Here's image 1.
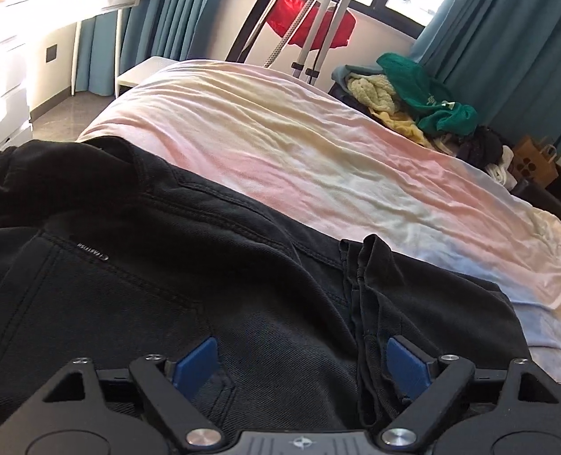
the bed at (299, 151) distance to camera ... 21.2in
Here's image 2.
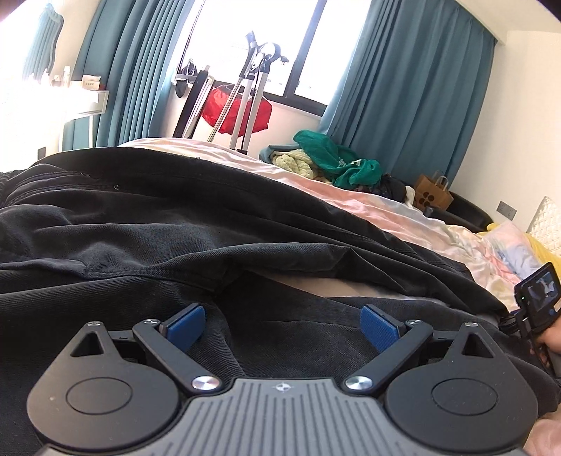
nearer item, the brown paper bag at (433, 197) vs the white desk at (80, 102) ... the white desk
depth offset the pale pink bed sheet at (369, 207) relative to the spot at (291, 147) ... -37.5in
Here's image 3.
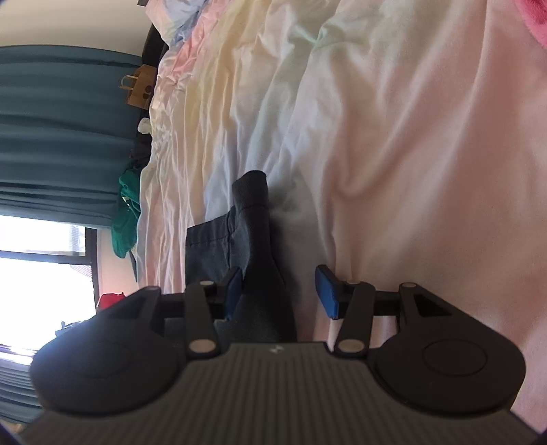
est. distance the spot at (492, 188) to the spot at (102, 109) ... 80.4in
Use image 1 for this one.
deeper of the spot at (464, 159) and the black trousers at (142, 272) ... the spot at (464, 159)
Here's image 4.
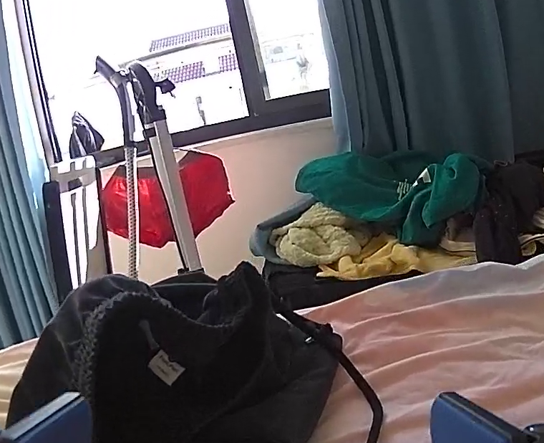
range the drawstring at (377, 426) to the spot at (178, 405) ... 7.5in
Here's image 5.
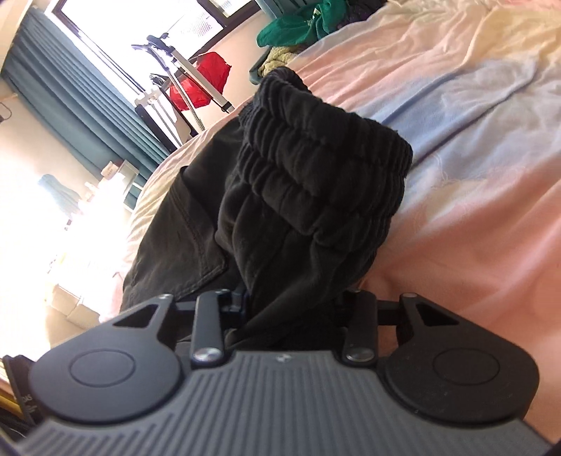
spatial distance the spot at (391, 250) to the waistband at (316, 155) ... 5.4in
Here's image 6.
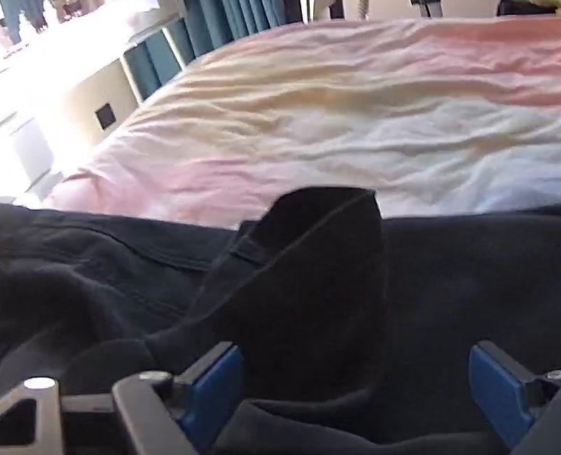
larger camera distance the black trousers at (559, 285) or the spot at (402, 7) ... the spot at (402, 7)
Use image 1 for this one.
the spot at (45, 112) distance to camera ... 62.4in
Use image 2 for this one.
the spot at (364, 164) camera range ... 57.2in
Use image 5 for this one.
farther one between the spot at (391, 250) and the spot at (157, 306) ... the spot at (391, 250)
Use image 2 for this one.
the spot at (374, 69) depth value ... 58.6in
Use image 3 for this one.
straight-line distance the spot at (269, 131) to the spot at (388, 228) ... 5.6in
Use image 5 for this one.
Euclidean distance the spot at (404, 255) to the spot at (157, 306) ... 6.7in
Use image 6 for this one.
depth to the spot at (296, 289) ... 7.5in
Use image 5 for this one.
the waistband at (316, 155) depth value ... 3.4in
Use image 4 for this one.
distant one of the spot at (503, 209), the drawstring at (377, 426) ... the spot at (503, 209)
